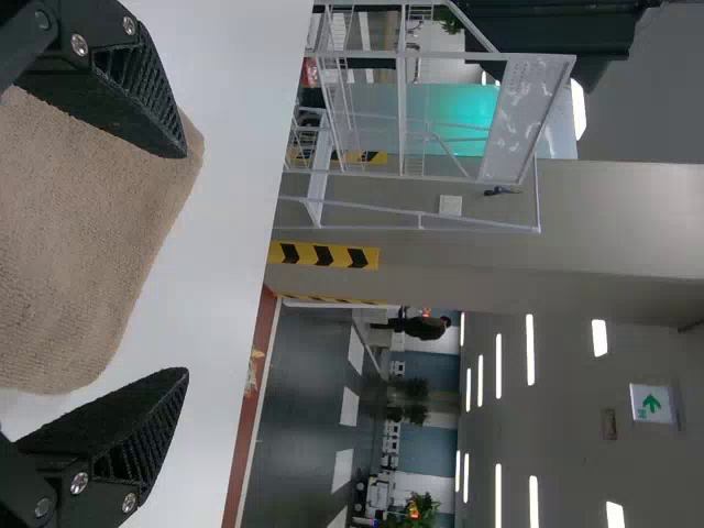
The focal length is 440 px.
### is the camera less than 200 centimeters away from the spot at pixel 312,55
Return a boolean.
True

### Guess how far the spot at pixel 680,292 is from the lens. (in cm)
Close to 221.0 centimeters.

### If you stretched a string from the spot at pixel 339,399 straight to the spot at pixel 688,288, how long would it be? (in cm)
Looks like 486.0 centimeters.

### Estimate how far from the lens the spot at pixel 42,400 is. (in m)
Estimated at 0.270 meters.

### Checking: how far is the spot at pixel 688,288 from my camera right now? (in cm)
Roughly 215.6 centimeters.

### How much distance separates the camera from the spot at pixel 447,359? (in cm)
Its depth is about 1202.7 centimeters.

